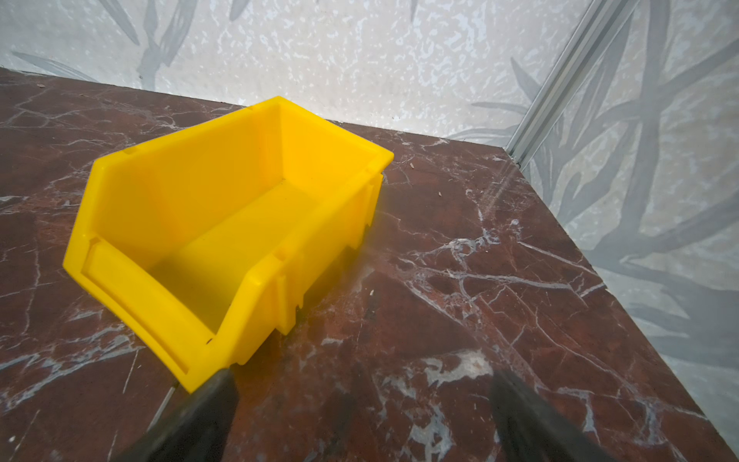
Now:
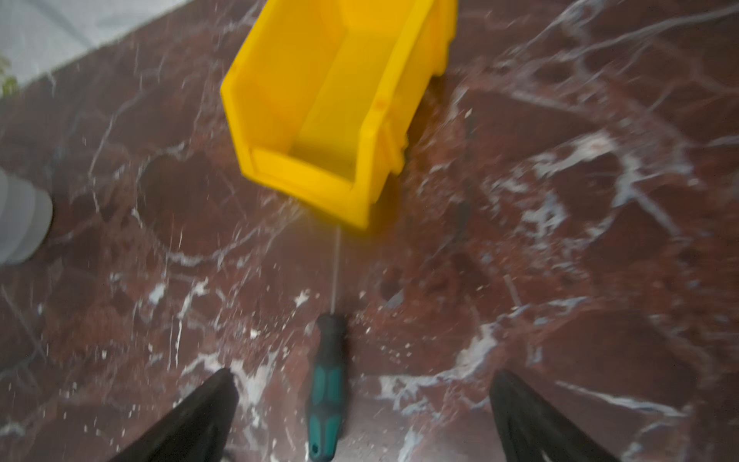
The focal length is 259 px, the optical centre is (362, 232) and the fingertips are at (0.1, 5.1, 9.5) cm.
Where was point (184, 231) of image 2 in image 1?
out of view
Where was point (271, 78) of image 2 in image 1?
[175, 180]
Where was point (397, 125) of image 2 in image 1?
[294, 282]
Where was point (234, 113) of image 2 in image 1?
[96, 192]
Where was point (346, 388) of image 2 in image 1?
out of view
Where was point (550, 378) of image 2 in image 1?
out of view
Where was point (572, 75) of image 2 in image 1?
[457, 291]
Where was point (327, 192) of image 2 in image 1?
[172, 336]
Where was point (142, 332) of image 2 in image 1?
out of view
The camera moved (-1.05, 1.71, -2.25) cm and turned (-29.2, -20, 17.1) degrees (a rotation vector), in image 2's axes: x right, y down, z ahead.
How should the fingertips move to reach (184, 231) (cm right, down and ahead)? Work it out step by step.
In image 1: out of view, so can't triangulate
Depth by eye ≈ 26.6 cm
Right of the camera = (x - centre x) × depth / focal length = (184 - 362) × 26.6 / 259 = -18.3 cm
Down from the camera = (y - centre y) × depth / focal length = (231 - 232) × 26.6 / 259 = -0.1 cm
Offset = (right, down, depth) - fingertips = (-18.3, -0.1, 26.6) - (0.1, 5.1, 9.5) = (-18.4, -5.2, 17.1) cm
If I closed now, would that point be between the fingertips? no
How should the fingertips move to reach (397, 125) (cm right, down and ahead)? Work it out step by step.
In image 1: (294, 282)
Lens distortion: small, but non-square pixels can throw off triangulation
Depth by eye ≈ 17.7 cm
Right of the camera ≈ 2.4 cm
Down from the camera ≈ -6.8 cm
Offset = (right, down, depth) - fingertips = (2.4, -6.8, 17.7) - (0.1, 5.1, 9.5) = (2.3, -11.9, 8.2) cm
If I closed now, would that point be between the fingertips? no
